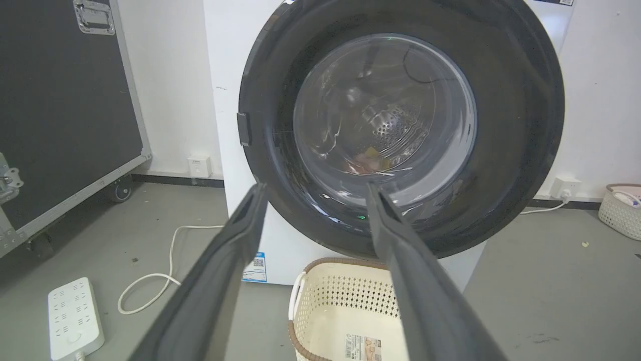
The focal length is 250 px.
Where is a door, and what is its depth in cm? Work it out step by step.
Pixel: (515, 125)
Edges: (238, 129), (562, 129)
Size in pixels = 562 - 238 = 324 px
True size ≈ 50.8 cm
Depth = focal length · true size / size in pixels = 250 · 50.8 / 324 = 39.2 cm
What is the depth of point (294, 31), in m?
0.39
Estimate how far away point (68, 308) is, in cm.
58.1
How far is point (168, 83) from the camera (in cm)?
101.2
